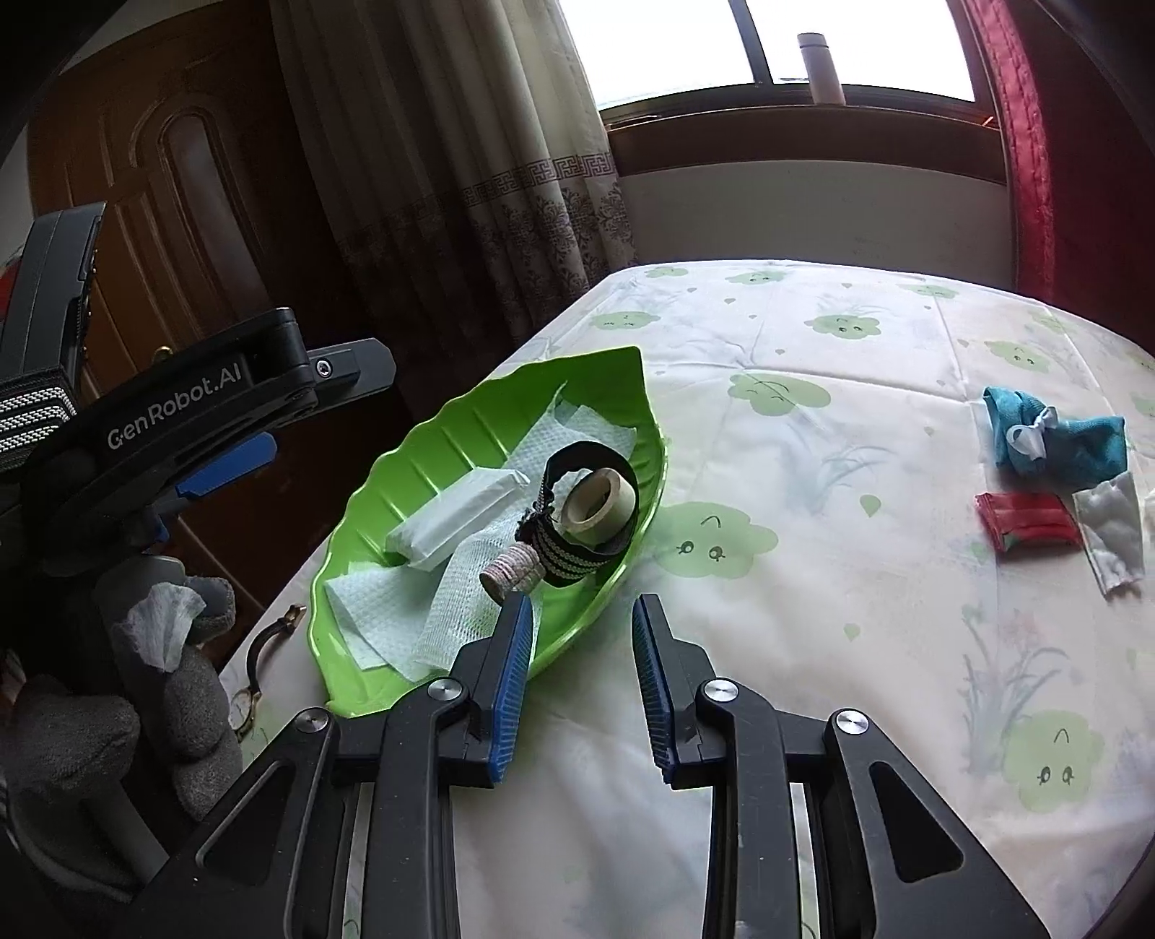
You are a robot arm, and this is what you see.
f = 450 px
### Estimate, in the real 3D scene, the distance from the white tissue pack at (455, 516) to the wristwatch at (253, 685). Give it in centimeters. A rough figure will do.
My estimate is 18 centimeters.

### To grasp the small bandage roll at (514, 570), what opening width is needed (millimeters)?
Best guess: 24 millimeters.

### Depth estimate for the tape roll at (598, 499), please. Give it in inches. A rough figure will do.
8 inches from the camera.

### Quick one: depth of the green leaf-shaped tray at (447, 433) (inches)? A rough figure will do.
The depth is 11 inches.

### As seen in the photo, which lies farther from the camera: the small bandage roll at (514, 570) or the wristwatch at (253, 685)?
The wristwatch lies farther out.

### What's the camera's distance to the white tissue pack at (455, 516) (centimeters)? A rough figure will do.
Around 21 centimeters.

